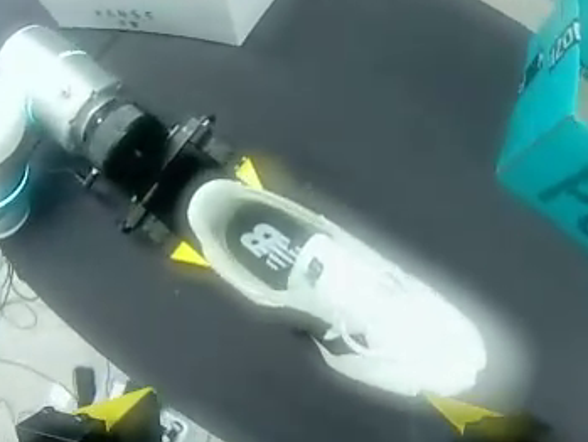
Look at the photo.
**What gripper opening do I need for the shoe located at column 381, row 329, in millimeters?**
79 mm

